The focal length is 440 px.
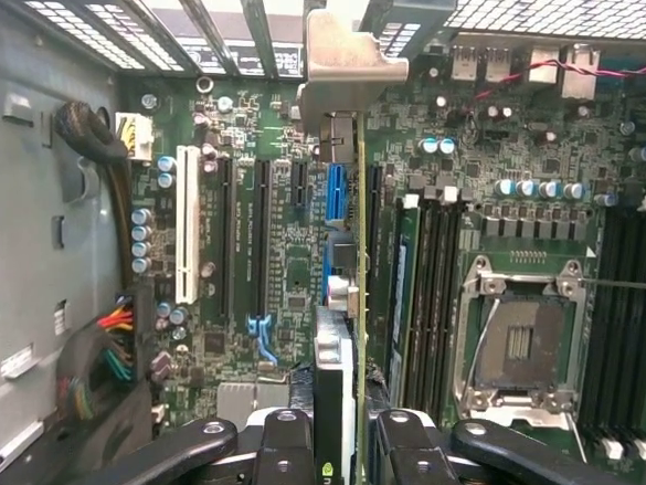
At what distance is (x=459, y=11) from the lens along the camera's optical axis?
188 millimetres

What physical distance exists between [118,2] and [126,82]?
0.102m

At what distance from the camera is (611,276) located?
10.21 inches

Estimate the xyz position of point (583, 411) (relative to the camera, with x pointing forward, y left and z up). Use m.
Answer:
(0.267, -0.160, -0.104)

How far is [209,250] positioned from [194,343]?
5.7cm

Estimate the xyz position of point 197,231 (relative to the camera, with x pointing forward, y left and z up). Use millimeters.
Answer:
(242, 71, 6)

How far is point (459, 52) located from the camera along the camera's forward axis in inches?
8.98

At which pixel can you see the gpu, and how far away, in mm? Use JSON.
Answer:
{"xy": [336, 375], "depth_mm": 119}

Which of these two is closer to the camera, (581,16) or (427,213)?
(581,16)

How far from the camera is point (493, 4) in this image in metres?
0.179

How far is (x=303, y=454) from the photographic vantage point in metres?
0.089

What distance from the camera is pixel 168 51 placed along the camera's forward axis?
0.642 ft

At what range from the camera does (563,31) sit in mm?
205

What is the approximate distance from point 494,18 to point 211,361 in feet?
0.758

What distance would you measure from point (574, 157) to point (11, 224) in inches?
11.04

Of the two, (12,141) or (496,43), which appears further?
(496,43)

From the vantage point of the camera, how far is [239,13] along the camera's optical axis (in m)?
0.152

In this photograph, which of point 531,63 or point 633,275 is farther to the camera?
point 633,275
